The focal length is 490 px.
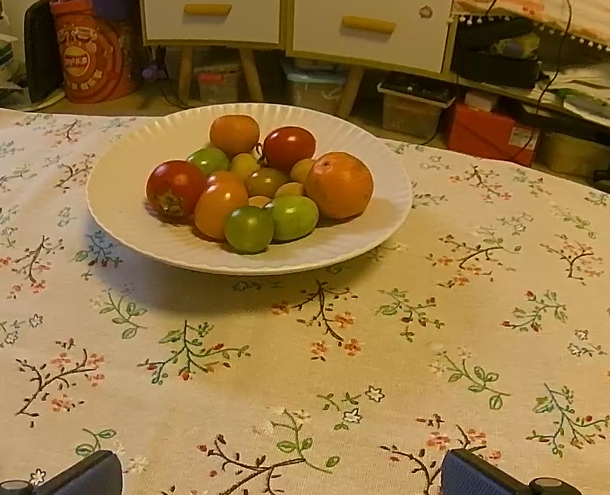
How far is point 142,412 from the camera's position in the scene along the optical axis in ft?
0.721

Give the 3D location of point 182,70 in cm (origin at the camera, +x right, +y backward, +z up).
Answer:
(-32.9, -129.3, 50.4)

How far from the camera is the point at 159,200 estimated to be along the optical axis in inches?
11.62

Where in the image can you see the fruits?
(258, 186)

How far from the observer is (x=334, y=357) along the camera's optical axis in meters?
0.252

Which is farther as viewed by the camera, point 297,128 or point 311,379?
point 297,128

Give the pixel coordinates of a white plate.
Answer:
(125, 200)

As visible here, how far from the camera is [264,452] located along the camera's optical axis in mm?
205

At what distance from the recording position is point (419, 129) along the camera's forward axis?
1.241 metres

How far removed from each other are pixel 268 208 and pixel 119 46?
1.293 meters

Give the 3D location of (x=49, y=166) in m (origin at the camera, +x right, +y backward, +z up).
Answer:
(-0.229, -0.406, 0.082)

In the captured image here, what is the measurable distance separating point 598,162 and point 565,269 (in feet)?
3.453

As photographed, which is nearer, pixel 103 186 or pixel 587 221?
pixel 103 186

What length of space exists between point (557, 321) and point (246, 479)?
20.9 centimetres

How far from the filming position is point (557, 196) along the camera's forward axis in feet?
1.329

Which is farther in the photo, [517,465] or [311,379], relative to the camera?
[311,379]

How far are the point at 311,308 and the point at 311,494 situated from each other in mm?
110

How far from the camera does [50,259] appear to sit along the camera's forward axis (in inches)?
12.10

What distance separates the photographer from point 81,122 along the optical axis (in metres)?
0.483
